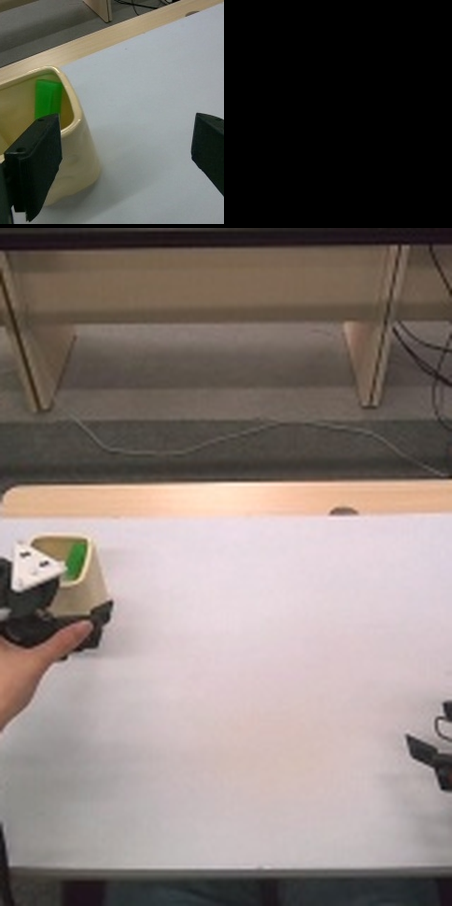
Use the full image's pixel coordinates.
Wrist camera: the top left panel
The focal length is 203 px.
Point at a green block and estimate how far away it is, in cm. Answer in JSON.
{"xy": [48, 98], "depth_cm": 17.7}
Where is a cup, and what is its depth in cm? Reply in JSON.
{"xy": [73, 154], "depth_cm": 15.9}
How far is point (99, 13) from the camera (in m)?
1.761
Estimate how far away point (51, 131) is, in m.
0.086
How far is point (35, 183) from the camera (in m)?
0.070
